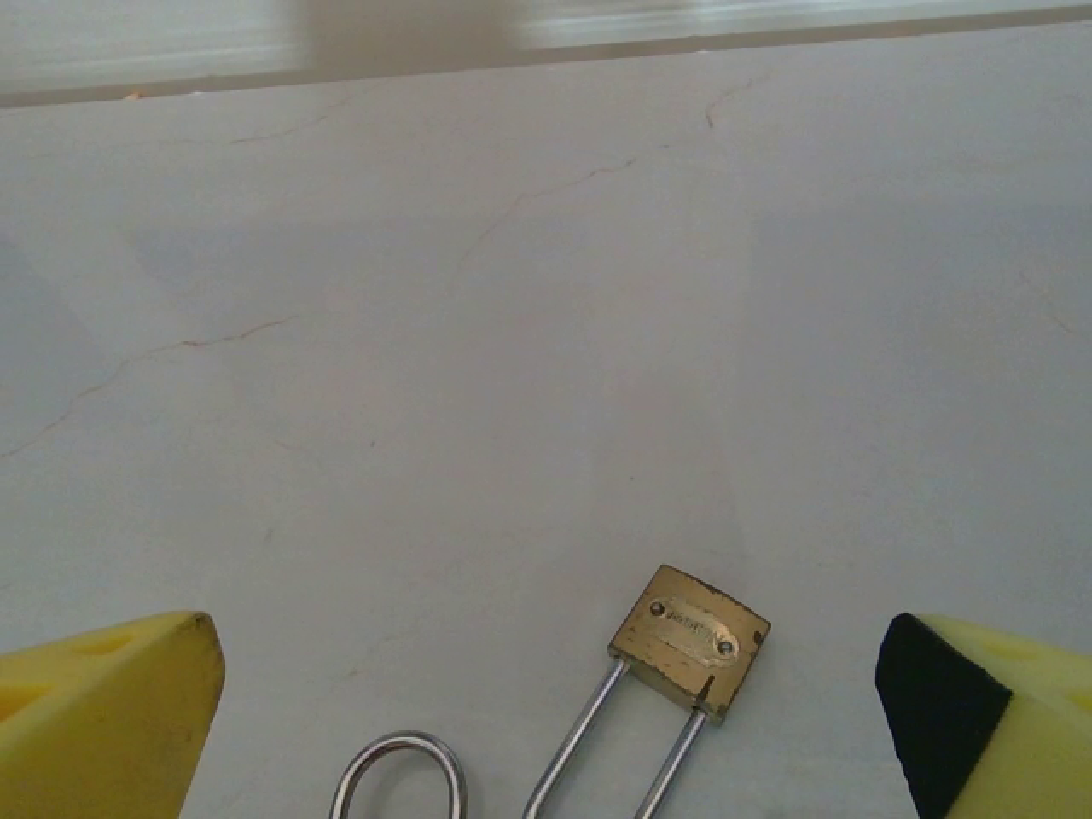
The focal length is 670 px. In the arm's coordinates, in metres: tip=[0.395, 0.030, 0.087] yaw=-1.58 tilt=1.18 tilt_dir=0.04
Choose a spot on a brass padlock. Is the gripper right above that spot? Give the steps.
Brass padlock: pixel (688, 640)
Spot straight below the gripper: (593, 774)
Error right in the image ≈ 0.024 m
Error up in the image ≈ 0.025 m
Image right, in the arm's axes = (cos(yaw), sin(yaw)) = (cos(-1.58), sin(-1.58)) = (-0.009, -1.000)
Image up, in the arm's axes = (-sin(yaw), cos(yaw)) = (1.000, -0.009)
Move = error right × image right + error up × image up = 0.024 × (-0.009, -1.000) + 0.025 × (1.000, -0.009) = (0.025, -0.024) m
Goal = tip + move = (0.395, 0.030) + (0.025, -0.024) = (0.420, 0.006) m
Distance to move = √(0.025² + (-0.024)²) = 0.035 m
Lined up (within 0.02 m)? 0.035 ≥ 0.02, so no
